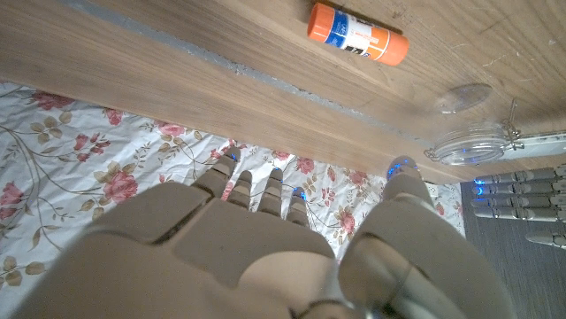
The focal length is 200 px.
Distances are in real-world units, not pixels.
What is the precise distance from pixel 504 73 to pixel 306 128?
0.963 feet

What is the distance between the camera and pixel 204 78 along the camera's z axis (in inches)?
11.68

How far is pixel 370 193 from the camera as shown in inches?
26.99

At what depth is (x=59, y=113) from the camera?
0.378 metres

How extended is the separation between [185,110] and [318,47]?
285 millimetres

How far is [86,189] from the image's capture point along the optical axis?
0.374 m

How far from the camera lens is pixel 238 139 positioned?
0.508 m

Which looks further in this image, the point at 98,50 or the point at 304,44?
the point at 98,50

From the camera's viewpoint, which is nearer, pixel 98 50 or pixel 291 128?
pixel 98 50

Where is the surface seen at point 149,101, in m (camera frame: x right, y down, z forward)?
(-0.254, -0.111, 0.367)

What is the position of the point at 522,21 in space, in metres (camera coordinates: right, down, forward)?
(0.228, -0.129, 0.192)

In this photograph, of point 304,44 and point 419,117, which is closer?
point 304,44

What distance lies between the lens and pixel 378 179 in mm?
745

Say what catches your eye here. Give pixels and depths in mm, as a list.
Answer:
- glue stick (359, 33): 189 mm

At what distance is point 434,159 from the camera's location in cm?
30.4

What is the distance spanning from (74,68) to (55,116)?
151 mm

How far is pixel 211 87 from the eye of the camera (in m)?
0.316

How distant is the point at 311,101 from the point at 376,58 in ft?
0.436
